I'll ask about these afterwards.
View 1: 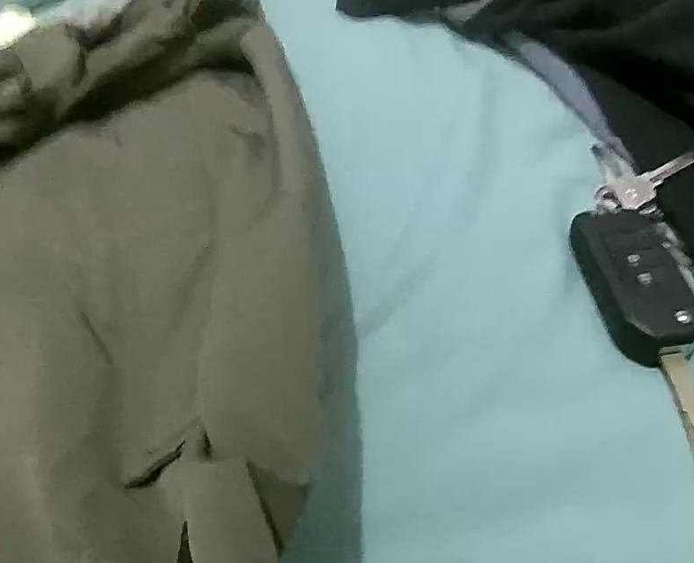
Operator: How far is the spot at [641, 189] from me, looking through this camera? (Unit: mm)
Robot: 209 mm
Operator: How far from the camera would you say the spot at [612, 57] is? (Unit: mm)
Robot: 246 mm
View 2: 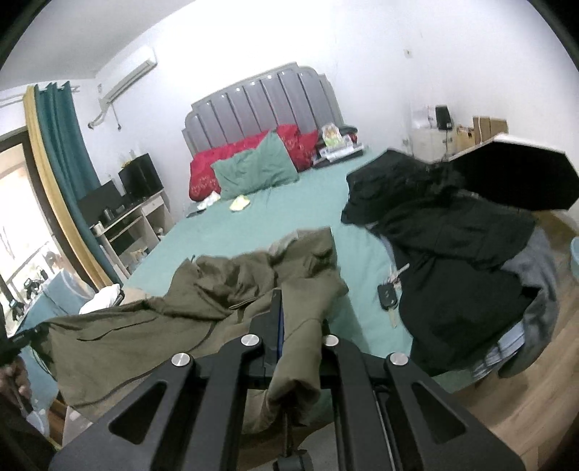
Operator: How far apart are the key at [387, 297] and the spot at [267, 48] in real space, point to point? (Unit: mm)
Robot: 2012 mm
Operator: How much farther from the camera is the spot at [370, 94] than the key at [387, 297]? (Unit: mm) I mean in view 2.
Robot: 1161 mm
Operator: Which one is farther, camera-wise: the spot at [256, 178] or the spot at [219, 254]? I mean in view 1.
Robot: the spot at [256, 178]
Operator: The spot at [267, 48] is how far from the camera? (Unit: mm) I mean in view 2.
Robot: 1363 mm
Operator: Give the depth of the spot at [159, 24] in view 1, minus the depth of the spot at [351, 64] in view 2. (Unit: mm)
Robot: -1090 mm
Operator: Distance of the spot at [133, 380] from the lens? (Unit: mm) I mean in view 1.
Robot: 172 mm
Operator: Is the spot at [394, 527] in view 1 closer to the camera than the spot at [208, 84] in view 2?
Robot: yes
